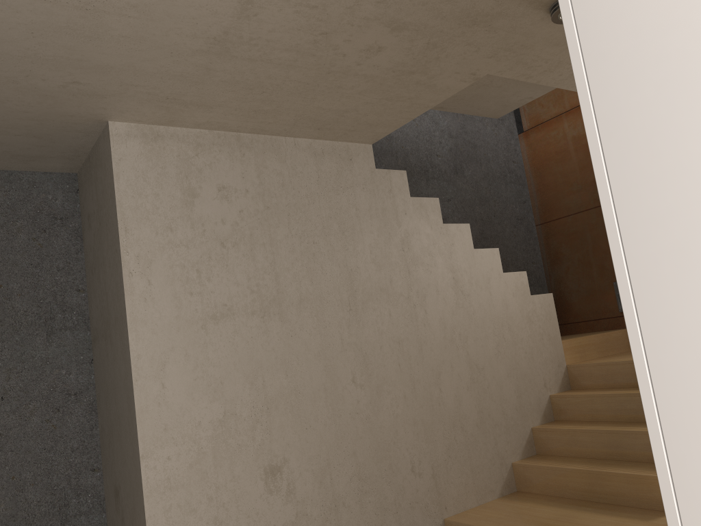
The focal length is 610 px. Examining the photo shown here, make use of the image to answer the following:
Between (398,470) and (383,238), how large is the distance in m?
1.38

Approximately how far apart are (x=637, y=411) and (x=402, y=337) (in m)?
1.55

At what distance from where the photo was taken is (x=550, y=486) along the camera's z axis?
374 centimetres

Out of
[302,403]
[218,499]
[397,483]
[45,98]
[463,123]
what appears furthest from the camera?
[463,123]

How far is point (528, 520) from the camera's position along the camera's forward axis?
334 centimetres

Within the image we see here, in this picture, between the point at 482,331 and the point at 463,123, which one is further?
the point at 463,123

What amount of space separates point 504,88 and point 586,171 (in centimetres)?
177

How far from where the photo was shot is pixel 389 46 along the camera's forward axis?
2.62 metres

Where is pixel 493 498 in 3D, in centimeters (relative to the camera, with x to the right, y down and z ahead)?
(91, 149, 384)

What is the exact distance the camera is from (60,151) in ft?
10.6

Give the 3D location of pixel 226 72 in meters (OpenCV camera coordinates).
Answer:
(-0.54, -0.83, 2.64)

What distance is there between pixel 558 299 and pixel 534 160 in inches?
53.3

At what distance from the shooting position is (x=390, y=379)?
3.58 meters

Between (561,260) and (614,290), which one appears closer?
(614,290)

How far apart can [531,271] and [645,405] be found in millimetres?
5007

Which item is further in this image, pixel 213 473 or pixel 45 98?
pixel 213 473

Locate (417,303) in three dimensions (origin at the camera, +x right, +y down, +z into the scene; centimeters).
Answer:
(42, 25, 381)

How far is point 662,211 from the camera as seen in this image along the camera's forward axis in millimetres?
849

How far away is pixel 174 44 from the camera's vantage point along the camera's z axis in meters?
2.35

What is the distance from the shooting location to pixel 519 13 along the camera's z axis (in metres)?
2.50

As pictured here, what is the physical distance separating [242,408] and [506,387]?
192 cm

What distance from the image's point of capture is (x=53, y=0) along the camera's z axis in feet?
6.50

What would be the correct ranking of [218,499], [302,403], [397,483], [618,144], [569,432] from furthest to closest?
[569,432], [397,483], [302,403], [218,499], [618,144]
